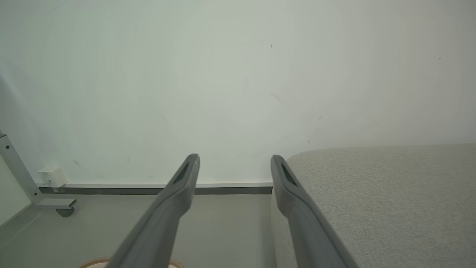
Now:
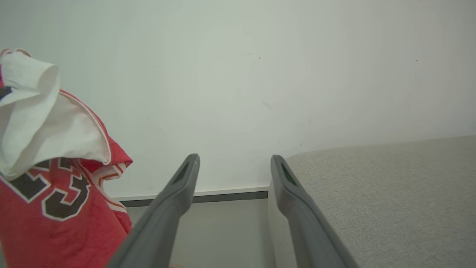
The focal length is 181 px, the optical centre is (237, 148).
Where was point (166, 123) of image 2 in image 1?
[169, 112]
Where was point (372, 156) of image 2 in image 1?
[389, 159]
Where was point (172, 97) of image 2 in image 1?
[176, 85]
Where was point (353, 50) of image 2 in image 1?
[373, 42]
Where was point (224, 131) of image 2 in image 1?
[230, 123]
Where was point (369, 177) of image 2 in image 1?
[387, 183]
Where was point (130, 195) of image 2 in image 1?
[131, 183]
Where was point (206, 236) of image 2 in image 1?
[206, 229]
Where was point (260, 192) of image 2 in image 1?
[264, 188]
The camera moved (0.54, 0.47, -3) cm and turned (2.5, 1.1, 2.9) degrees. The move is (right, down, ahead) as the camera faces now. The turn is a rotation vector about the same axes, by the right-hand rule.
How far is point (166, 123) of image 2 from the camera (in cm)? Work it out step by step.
In image 1: (169, 112)
Lens distortion: small
With the camera's turn undone = (169, 112) rotated by (-2.5, -1.1, -2.9) degrees = (164, 123)
Shift in x = 164 - 166 = -2 px, too small to triangulate
Depth by eye ~ 72.0 cm
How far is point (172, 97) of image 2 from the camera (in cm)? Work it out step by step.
In image 1: (176, 85)
Lens distortion: small
With the camera's turn undone = (176, 85) rotated by (-2.5, -1.1, -2.9) degrees = (170, 97)
Shift in x = 170 - 172 = -2 px, too small to triangulate
Depth by eye ~ 67.8 cm
